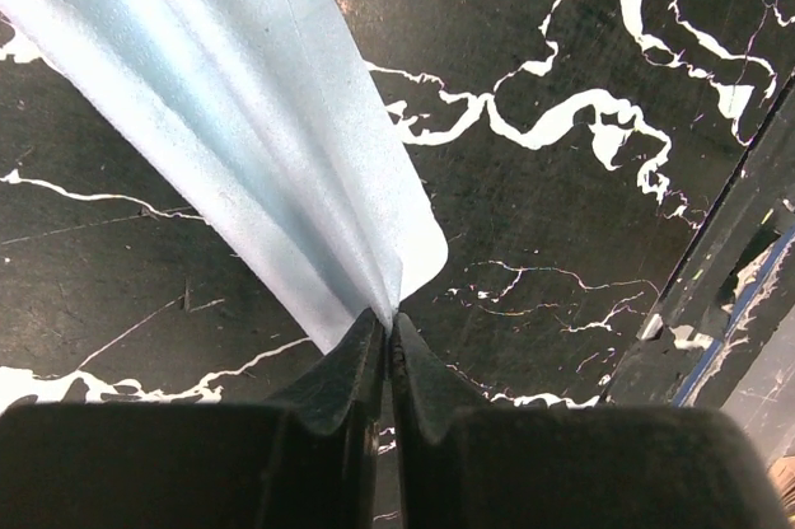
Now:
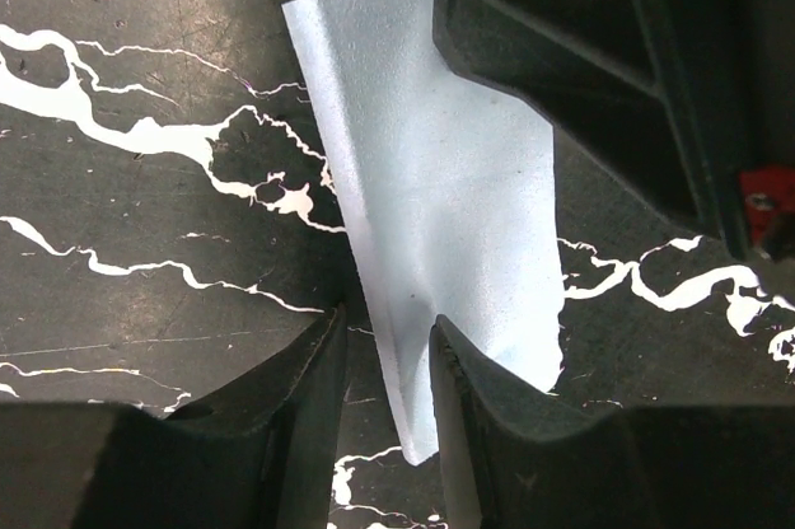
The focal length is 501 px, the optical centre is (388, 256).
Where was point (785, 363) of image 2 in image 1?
[654, 195]
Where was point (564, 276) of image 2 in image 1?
[411, 120]
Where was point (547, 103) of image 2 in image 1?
moved
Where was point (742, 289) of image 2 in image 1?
[603, 116]
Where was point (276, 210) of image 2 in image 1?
[10, 59]
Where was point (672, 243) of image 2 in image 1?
[524, 67]
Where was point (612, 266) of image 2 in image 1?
[464, 101]
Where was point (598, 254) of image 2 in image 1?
[446, 88]
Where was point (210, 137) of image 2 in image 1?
out of view
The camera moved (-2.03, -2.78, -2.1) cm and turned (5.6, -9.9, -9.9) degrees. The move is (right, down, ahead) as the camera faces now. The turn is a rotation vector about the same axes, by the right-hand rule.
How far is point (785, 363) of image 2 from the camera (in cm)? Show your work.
Match in image 1: (654, 195)
Lens distortion: small
With the camera's turn undone = (654, 195) rotated by (-5.6, 9.9, 9.9) degrees = (779, 300)
Shift in y = 300 - 363 = -63 px
Pixels from centre = 300 - 256 = 44 px
Depth = (focal length * move down - pixels from centre * move ahead) / shift = (501 * (-2.78) - 44 * (-2.1)) / (-63) = (-1392.78 - (-92.4)) / (-63) = -1300.38 / (-63) = 20.6 cm
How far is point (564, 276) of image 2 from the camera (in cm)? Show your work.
Match in image 1: (411, 120)
Lens distortion: small
With the camera's turn undone = (411, 120) rotated by (-5.6, 9.9, 9.9) degrees = (517, 182)
Shift in y = 182 - 276 = -94 px
Pixels from centre = 182 - 256 = -74 px
Depth = (focal length * move down - pixels from centre * move ahead) / shift = (501 * (-2.78) - (-74) * (-2.1)) / (-94) = (-1392.78 - 155.4) / (-94) = -1548.18 / (-94) = 16.5 cm
